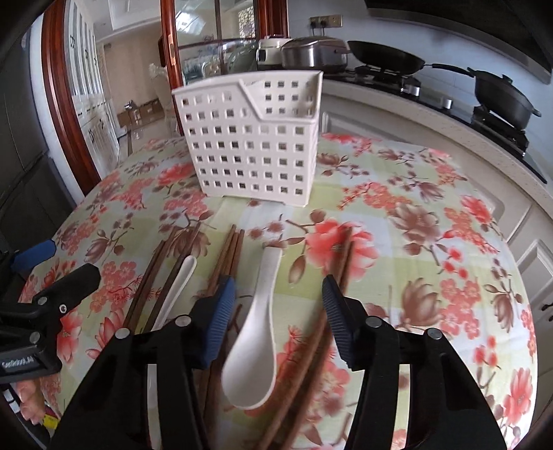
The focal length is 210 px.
Which would the camera see as farther away: the larger white spoon at pixel x=256, y=332 or the slimmer white spoon at pixel x=176, y=287?
=> The slimmer white spoon
I need to know which is nearer the camera, the white perforated caddy at pixel x=252, y=145 or the point at x=295, y=215.
=> The white perforated caddy at pixel x=252, y=145
Answer this for the image: the flowered tablecloth at pixel x=397, y=215 closer to the camera than the point at x=233, y=373? (Y/N)
=> N
Find the distance between the point at x=412, y=217 and the camera. Measure in metres.
=> About 0.235 metres
Distance of the point at x=440, y=253 from the lens? Measure in metres.
=> About 0.193 metres
which of the point at x=399, y=126 and the point at x=324, y=244 does the camera see from farther away
=> The point at x=399, y=126
Tell me if the point at x=176, y=98 is nearer to the camera than 0.35 metres. (Y/N)
=> Y
